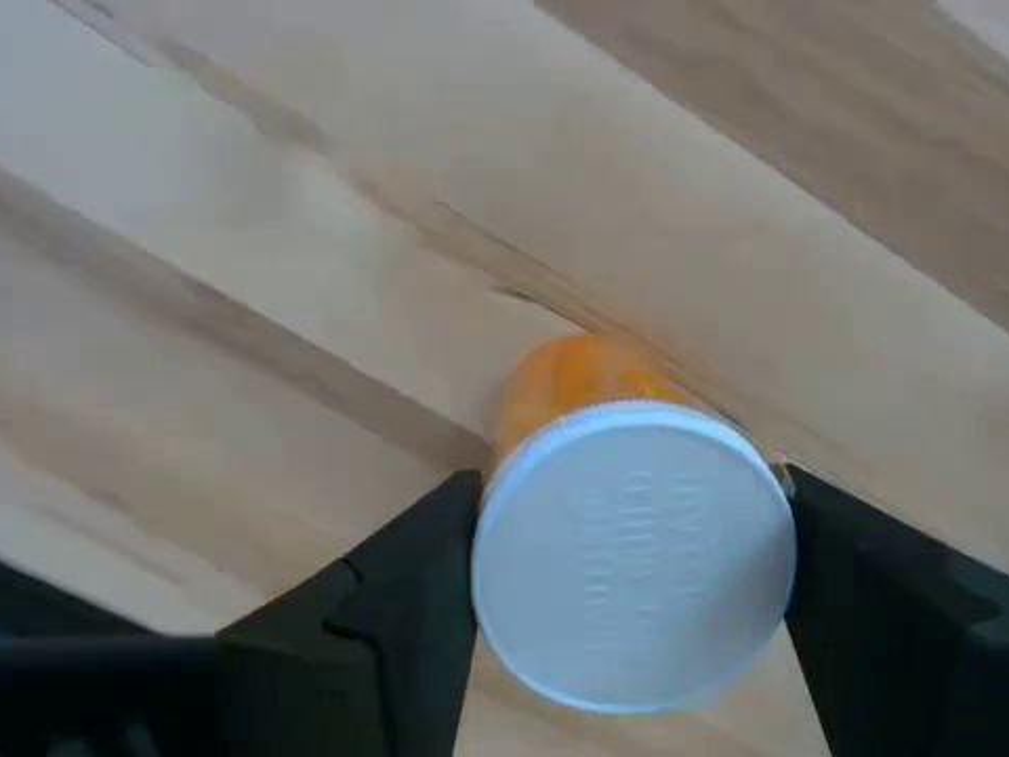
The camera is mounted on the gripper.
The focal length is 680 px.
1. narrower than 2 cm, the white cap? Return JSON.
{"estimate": false}
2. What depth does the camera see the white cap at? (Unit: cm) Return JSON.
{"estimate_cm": 8.6}
